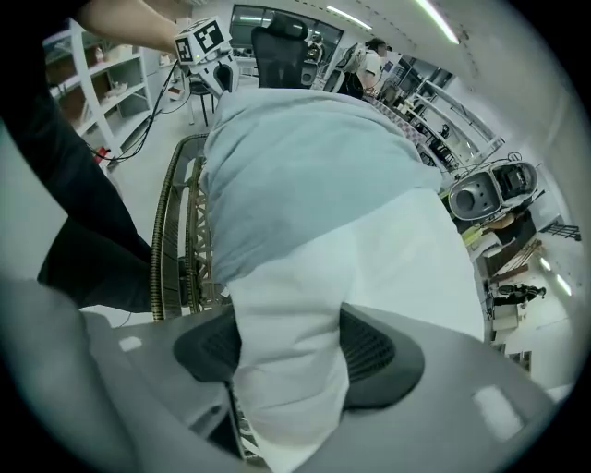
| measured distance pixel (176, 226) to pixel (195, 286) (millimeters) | 119 |
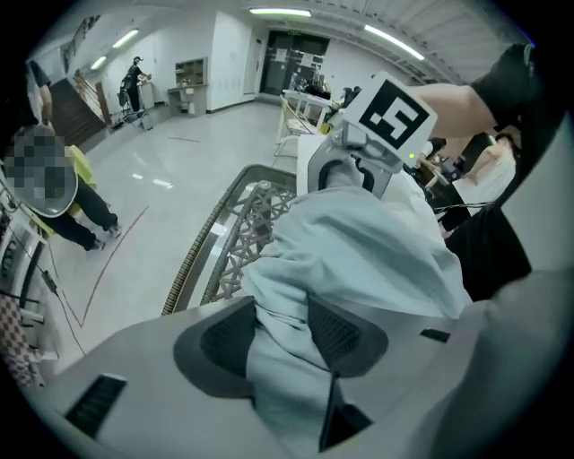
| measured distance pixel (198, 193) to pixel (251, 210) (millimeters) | 1099 |
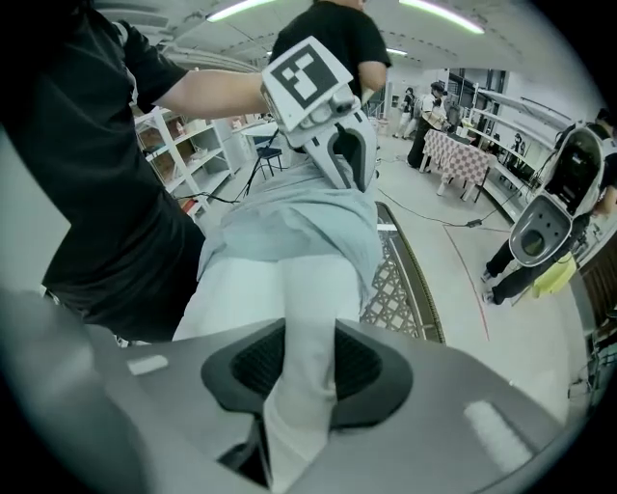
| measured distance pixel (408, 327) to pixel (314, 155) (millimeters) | 398 |
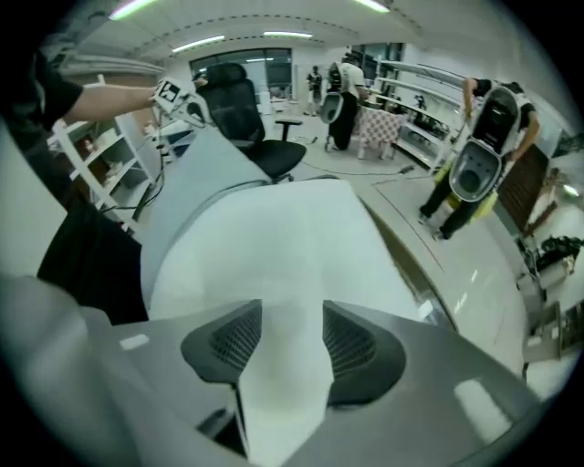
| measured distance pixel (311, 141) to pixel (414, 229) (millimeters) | 2198 |
